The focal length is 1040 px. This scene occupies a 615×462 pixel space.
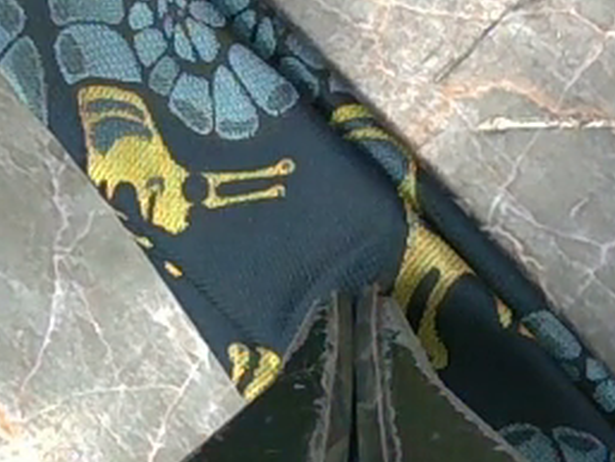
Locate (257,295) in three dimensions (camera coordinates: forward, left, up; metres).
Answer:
(0.154, 0.007, -0.009)

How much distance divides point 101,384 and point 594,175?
0.293 feet

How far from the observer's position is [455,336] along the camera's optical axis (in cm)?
14.4

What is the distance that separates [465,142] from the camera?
0.151 m

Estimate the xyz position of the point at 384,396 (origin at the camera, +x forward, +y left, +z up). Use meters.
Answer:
(0.105, -0.008, -0.017)

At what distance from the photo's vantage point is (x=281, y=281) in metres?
0.152

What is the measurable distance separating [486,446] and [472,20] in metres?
0.076

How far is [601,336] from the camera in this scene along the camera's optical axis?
0.145m

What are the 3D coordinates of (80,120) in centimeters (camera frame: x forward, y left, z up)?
(16.0, 3.4, 1.7)

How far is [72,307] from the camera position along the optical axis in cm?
18.0

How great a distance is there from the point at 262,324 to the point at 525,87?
0.052 m

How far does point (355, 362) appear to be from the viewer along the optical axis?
0.386ft

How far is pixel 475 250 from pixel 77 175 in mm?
71

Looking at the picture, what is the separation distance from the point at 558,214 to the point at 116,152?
67 millimetres

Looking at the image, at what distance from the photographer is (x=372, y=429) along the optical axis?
0.315 ft

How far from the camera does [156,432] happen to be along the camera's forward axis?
17.5 centimetres

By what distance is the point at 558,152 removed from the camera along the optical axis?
0.478 feet

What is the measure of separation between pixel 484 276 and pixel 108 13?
6.9 centimetres
